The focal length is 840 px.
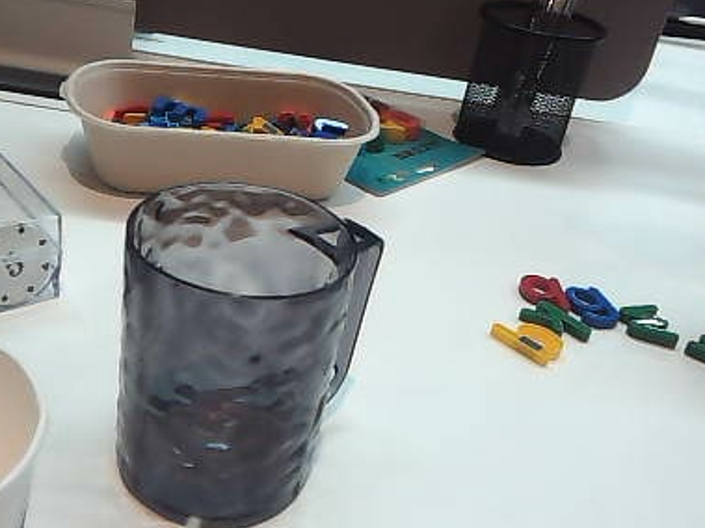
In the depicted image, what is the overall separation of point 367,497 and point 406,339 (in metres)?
0.109

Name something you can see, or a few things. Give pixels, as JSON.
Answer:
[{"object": "mesh pen holder", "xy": [529, 79]}, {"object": "clear grey plastic cup", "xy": [231, 346]}]

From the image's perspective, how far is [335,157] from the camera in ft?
1.627

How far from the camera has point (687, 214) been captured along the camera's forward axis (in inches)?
23.68

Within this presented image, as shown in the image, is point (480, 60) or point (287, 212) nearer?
point (287, 212)

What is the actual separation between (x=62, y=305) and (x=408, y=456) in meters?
0.171

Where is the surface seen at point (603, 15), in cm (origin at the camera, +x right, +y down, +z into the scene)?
(19.9, -19.8, 68.9)

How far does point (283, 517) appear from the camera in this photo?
0.301 metres

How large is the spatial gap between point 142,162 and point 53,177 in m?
0.062

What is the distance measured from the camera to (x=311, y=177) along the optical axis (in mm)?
503

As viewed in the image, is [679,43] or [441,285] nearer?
[441,285]

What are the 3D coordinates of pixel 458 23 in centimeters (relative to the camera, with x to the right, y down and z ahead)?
(8.6, -19.6, 69.2)

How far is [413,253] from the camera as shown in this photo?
0.486 meters

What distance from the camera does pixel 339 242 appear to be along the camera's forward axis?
302 mm

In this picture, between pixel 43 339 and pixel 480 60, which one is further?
pixel 480 60

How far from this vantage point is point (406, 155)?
0.608 m

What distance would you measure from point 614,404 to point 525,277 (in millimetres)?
98

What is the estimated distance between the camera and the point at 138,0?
2.230 feet
